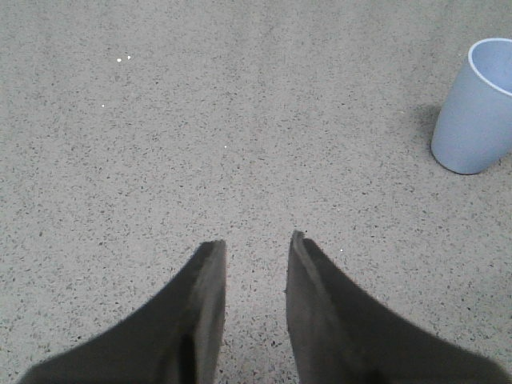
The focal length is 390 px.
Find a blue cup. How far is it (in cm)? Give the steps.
Pixel: (472, 138)
Edges: (471, 46), (471, 174)
Size in the image = 174 - 46 = 128 px
Actual size: about 11.6 cm
Depth = focal length * actual size / size in the image = 390 * 11.6 / 128 = 35.3 cm
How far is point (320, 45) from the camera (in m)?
0.491
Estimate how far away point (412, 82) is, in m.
0.456
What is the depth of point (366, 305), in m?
0.079
